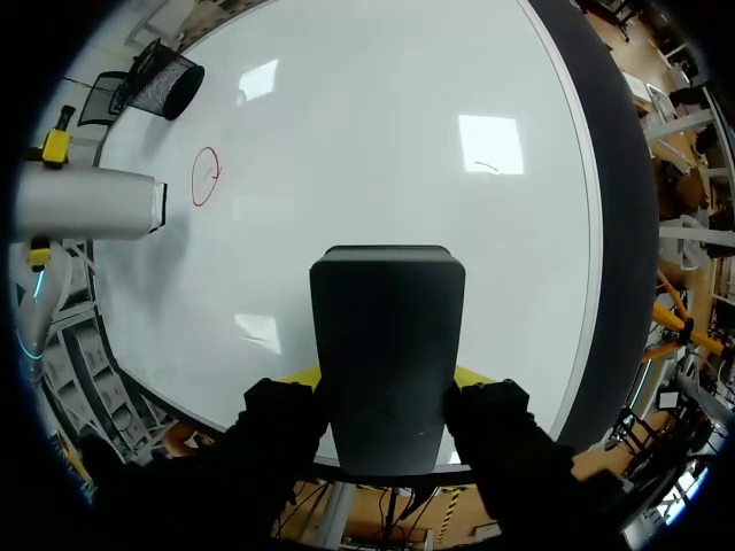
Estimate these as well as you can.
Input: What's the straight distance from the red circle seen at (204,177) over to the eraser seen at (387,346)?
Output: 22.9 centimeters.
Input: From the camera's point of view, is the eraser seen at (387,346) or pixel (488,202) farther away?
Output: Pixel (488,202).
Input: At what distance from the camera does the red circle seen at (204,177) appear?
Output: 17.2 centimeters.
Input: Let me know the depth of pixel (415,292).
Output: 7.5 centimeters.
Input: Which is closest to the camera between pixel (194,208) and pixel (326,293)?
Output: Pixel (326,293).
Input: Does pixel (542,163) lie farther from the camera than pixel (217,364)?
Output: No.
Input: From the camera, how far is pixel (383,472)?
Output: 9.1 centimeters.
